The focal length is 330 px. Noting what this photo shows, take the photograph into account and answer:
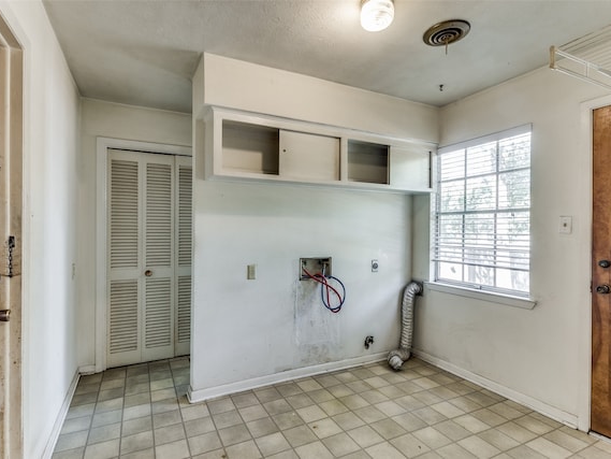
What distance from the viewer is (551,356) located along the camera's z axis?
2.48m

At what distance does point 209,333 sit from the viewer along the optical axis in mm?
2599

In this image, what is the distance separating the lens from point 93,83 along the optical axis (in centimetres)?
270

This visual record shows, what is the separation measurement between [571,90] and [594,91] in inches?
5.7

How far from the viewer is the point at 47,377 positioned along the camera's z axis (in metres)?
1.88

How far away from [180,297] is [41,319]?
5.65 feet

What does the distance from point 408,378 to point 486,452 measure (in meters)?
0.99

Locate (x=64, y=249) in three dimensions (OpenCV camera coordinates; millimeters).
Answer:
(-1791, 152, 2377)

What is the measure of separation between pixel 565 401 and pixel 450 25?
2636 millimetres

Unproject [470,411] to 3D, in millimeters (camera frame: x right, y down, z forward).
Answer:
(1227, 1352, 2501)

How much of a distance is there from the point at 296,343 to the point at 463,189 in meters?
2.11

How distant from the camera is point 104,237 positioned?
3.06 m

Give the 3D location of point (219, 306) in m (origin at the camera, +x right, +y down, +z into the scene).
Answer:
(-0.70, 0.63, 2.64)

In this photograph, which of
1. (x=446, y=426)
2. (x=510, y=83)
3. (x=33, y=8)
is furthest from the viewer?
(x=510, y=83)

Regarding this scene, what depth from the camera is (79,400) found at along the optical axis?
8.22 feet

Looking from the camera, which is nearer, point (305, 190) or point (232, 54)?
point (232, 54)

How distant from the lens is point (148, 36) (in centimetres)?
207

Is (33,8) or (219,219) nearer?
(33,8)

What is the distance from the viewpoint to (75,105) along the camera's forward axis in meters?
2.76

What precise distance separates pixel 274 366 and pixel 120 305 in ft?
5.36

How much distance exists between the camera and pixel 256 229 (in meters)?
2.80

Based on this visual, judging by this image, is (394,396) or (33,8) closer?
(33,8)

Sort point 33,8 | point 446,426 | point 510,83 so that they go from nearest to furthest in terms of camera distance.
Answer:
1. point 33,8
2. point 446,426
3. point 510,83
